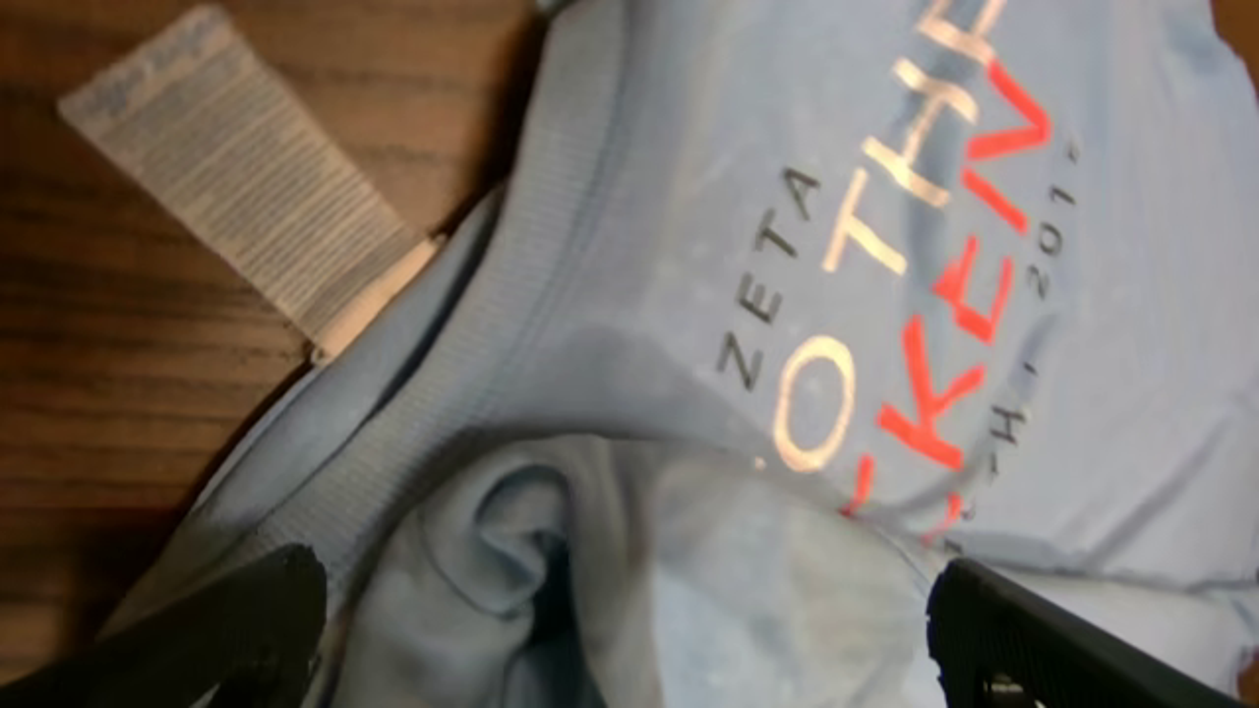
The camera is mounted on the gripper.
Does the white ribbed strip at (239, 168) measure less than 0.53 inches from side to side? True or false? False
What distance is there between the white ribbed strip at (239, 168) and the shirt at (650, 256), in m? Roughly 0.082 meters.
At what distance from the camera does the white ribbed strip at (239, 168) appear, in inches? It's roughly 4.1 inches from the lens.
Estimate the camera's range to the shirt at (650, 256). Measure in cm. Its depth is about 14.8 centimeters.
